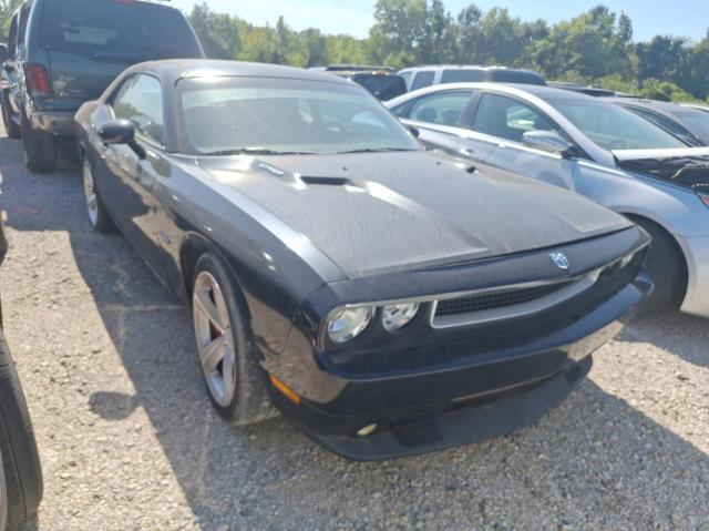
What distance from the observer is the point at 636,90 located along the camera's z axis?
43.4 m

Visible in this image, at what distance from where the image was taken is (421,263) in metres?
1.79

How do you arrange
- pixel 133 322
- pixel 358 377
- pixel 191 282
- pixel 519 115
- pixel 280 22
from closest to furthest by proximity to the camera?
1. pixel 358 377
2. pixel 191 282
3. pixel 133 322
4. pixel 519 115
5. pixel 280 22

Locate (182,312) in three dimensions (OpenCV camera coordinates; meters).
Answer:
(-1.00, 0.27, 3.29)

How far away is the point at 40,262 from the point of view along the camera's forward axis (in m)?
3.89

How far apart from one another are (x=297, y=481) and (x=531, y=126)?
349 centimetres

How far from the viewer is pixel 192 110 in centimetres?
293

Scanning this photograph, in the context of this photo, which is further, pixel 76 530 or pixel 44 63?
pixel 44 63

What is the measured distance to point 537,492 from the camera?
2.10 metres

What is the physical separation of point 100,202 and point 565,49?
85650mm

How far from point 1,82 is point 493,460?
9545 millimetres

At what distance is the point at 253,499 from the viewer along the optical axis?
1982mm

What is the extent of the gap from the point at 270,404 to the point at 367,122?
1.98m

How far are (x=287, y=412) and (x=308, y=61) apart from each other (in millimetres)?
58974

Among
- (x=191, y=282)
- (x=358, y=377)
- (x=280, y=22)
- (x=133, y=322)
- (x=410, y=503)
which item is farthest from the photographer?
(x=280, y=22)

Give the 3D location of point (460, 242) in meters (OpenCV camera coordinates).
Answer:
(0.36, -0.08, 1.95)

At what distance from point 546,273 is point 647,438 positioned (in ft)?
3.59

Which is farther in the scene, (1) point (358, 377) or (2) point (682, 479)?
(2) point (682, 479)

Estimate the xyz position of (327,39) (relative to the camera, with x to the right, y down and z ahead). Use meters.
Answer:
(-3.14, -26.10, 65.38)

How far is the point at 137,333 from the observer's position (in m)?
3.03

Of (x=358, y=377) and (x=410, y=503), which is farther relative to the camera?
(x=410, y=503)

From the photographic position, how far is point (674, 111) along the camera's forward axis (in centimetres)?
576

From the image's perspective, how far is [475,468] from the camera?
2.21 m
